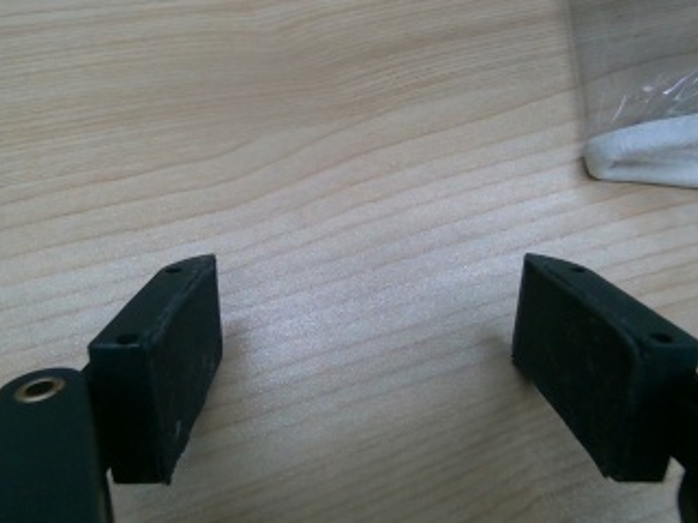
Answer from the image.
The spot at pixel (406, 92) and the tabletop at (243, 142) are six centimetres apart.
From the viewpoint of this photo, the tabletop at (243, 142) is sixteen centimetres away.
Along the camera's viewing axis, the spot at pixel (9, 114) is fifteen centimetres out.
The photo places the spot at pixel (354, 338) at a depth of fourteen centimetres.
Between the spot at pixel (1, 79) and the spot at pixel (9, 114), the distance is two centimetres.
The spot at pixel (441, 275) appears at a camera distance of fifteen centimetres.
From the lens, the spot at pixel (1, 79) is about fifteen centimetres away.
